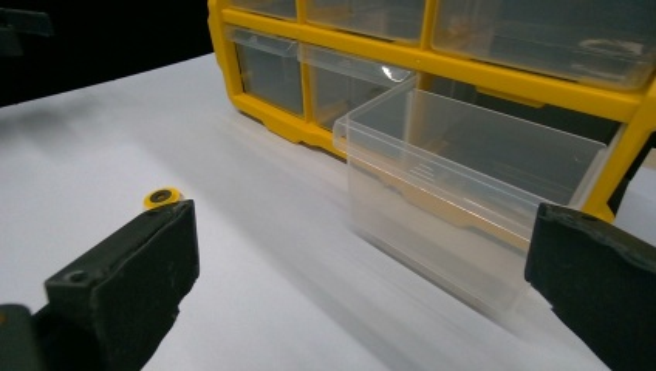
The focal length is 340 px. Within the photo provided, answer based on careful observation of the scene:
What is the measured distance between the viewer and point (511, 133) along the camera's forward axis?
193 mm

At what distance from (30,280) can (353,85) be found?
0.922 feet

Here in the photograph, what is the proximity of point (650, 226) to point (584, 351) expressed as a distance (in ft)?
0.461

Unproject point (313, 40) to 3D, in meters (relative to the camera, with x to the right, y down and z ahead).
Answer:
(-0.012, -0.122, 0.283)

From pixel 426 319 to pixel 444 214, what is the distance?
2.84 inches

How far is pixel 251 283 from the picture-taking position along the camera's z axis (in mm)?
225

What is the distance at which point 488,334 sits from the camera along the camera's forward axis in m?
0.192

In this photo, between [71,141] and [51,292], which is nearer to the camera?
[51,292]

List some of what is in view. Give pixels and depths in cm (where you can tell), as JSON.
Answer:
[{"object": "ring", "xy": [161, 198]}, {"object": "drawer", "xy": [464, 192], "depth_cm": 14.4}]

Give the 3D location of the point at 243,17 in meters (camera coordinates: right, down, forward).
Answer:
(-0.083, -0.166, 0.332)

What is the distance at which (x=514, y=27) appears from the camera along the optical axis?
18.3 centimetres

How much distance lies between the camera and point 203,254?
247 millimetres

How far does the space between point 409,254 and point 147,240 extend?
0.166 meters

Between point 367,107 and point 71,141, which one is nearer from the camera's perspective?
point 367,107

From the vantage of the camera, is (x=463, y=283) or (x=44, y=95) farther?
(x=44, y=95)

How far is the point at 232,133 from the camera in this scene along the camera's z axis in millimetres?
387

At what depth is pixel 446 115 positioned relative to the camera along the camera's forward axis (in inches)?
8.53

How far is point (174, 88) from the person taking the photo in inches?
19.94
